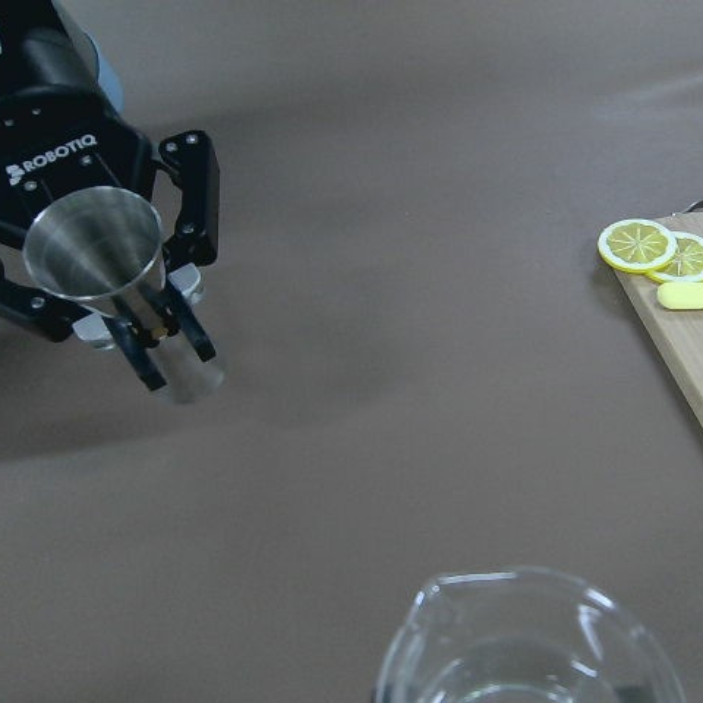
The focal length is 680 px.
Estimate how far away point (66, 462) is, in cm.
42.8
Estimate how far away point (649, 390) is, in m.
0.460
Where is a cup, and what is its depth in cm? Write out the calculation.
Location: (529, 633)
Endpoints: (396, 634), (651, 634)
Size in the image = 651 - 396 = 255 px
True size ~ 13.5 cm
Depth = focal length * true size / size in the image = 680 * 13.5 / 255 = 36.0 cm
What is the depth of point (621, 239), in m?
0.522
